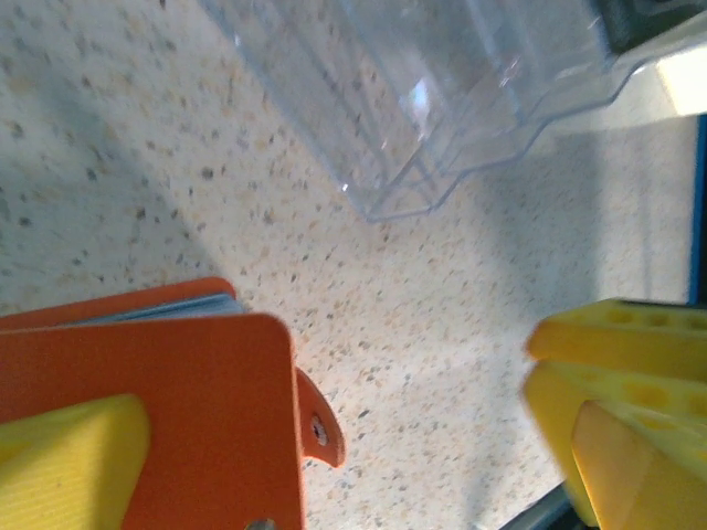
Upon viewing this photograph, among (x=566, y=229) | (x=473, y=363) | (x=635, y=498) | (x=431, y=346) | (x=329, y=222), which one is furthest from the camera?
(x=566, y=229)

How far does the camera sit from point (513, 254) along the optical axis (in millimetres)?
241

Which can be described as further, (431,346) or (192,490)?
(431,346)

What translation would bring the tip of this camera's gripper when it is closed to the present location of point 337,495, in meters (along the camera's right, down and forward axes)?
(-0.008, 0.057, 0.076)

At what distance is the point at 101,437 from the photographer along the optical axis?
7.8 cm

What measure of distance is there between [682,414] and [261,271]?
4.88 inches

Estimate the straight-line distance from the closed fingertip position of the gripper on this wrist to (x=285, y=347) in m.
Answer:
0.023

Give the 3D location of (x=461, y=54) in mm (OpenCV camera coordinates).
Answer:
(51, -100, 203)

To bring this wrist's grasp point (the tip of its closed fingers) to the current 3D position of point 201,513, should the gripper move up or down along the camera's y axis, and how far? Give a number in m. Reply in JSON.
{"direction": "down", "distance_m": 0.021}

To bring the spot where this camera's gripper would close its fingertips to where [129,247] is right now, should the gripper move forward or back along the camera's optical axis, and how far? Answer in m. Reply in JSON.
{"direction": "forward", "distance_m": 0.025}

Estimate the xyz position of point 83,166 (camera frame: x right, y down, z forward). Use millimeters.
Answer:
(-70, -25, 110)

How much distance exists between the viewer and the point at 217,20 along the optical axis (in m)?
0.129

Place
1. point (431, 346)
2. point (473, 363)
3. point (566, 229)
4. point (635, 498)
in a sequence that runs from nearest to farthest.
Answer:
point (635, 498) < point (431, 346) < point (473, 363) < point (566, 229)

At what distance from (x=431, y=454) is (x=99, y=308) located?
0.524 feet

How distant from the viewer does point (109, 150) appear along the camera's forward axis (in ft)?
0.372

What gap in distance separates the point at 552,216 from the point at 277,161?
19.4 centimetres

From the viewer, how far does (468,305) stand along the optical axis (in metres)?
0.217

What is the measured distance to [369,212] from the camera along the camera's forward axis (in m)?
0.172

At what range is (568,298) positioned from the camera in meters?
0.287

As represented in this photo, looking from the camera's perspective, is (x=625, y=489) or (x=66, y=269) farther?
(x=66, y=269)

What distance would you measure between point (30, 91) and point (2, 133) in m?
0.012

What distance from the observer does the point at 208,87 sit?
129mm

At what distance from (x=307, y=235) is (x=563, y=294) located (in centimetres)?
20.3

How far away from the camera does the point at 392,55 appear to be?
175 millimetres

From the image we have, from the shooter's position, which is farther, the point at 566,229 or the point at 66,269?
the point at 566,229

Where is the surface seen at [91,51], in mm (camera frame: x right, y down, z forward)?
(-67, -55, 109)
